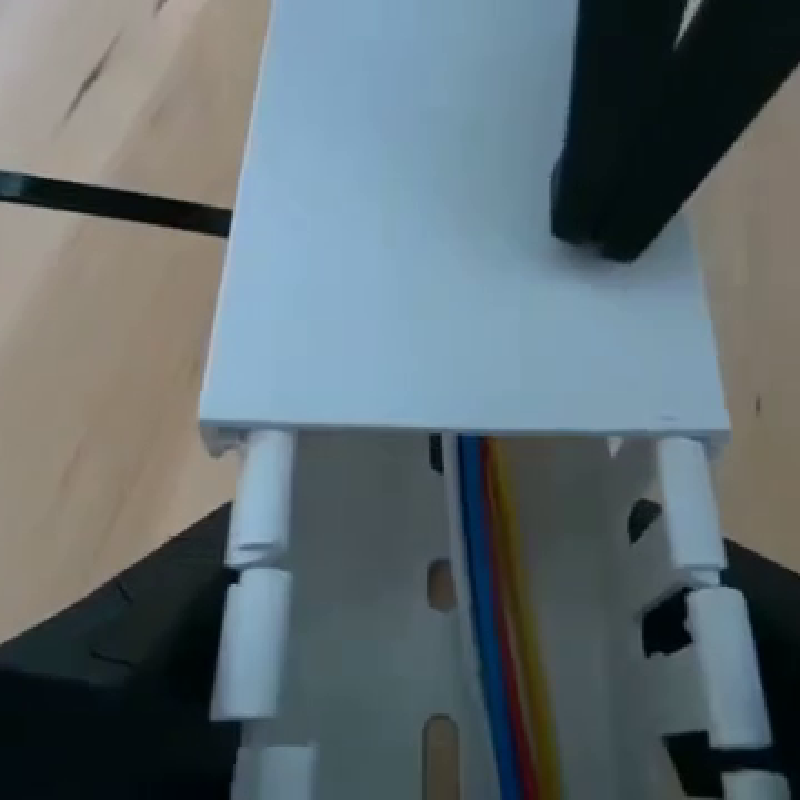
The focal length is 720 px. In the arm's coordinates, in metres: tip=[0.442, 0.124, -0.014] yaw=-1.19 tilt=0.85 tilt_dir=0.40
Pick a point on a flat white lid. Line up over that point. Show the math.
Flat white lid: at (443, 265)
Where the gripper would land: (450, 533)
Error right in the image: about -0.002 m
Error up in the image: about 0.022 m
Image right, in the arm's axes = (cos(yaw), sin(yaw)) = (cos(-1.19), sin(-1.19)) = (0.372, -0.928)
Image up, in the arm's axes = (-sin(yaw), cos(yaw)) = (0.928, 0.372)
Move = error right * image right + error up * image up = -0.002 * (0.372, -0.928) + 0.022 * (0.928, 0.372) = (0.020, 0.010) m
Target = tip + move = (0.442, 0.124) + (0.020, 0.010) = (0.462, 0.134) m
Distance to move = sqrt(0.020^2 + 0.010^2) = 0.022 m
Lined up before the move (within 0.02 m)? 0.022 >= 0.02, so no
